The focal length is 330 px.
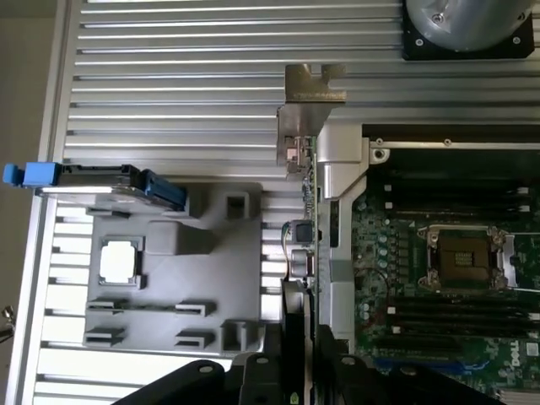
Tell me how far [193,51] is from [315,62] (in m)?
0.172

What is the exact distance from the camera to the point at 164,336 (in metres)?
0.404

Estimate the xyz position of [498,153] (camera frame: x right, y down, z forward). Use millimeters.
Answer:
(180, -41, 259)

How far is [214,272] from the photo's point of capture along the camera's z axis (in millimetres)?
412

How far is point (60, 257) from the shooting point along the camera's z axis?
43.9 cm

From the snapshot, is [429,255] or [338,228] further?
[429,255]

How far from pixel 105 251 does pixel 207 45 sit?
31.0cm

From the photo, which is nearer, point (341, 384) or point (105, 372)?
point (341, 384)

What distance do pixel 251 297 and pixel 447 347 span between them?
0.742 ft

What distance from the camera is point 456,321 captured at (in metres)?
0.364

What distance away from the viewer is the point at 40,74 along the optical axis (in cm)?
139.1

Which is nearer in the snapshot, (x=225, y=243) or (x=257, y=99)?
(x=225, y=243)

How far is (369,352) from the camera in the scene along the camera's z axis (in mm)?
371

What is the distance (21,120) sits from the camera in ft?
4.482

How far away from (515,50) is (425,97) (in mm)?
126

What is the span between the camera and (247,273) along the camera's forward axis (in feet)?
1.341

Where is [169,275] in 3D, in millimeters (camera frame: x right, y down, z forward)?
(-125, 87, 415)
